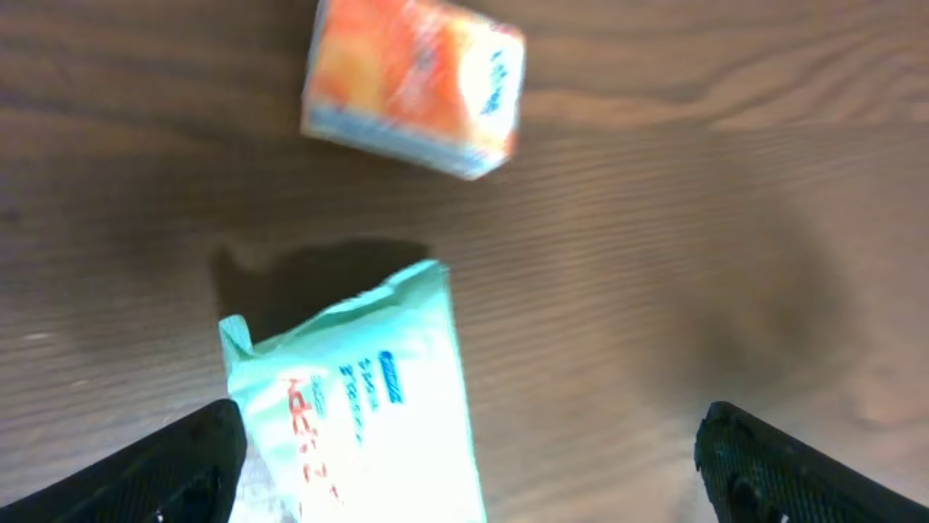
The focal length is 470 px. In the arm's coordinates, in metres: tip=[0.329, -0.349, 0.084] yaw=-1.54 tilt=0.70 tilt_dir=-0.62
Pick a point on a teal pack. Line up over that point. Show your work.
Teal pack: pixel (346, 387)
Where the gripper would land: (385, 386)
Gap right in the picture: about -0.012 m
Gap up in the picture: about 0.000 m
Picture right, in the arm's axes = (cos(yaw), sin(yaw)) = (cos(-1.54), sin(-1.54)) = (0.031, -1.000)
Picture up, in the arm's axes = (-sin(yaw), cos(yaw)) = (1.000, 0.031)
Move = gap right * picture right + gap up * picture up = -0.012 * (0.031, -1.000) + 0.000 * (1.000, 0.031) = (0.000, 0.012) m
Goal = tip + move = (0.329, -0.349) + (0.000, 0.012) = (0.329, -0.337) m
Length of the move = sqrt(0.000^2 + 0.012^2) = 0.012 m
Lined up before the move (within 0.02 m)? 0.012 < 0.02, so yes
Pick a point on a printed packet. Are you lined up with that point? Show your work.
Printed packet: pixel (414, 70)
Where the gripper would land: (385, 386)
Gap right in the picture: about 0.008 m
Gap up in the picture: about 0.102 m
Picture right, in the arm's axes = (cos(yaw), sin(yaw)) = (cos(-1.54), sin(-1.54)) = (0.031, -1.000)
Picture up, in the arm's axes = (-sin(yaw), cos(yaw)) = (1.000, 0.031)
Move = gap right * picture right + gap up * picture up = 0.008 * (0.031, -1.000) + 0.102 * (1.000, 0.031) = (0.102, -0.005) m
Goal = tip + move = (0.329, -0.349) + (0.102, -0.005) = (0.431, -0.354) m
Length of the move = sqrt(0.102^2 + (-0.005)^2) = 0.102 m
Lined up (within 0.02 m)? 0.102 >= 0.02, so no
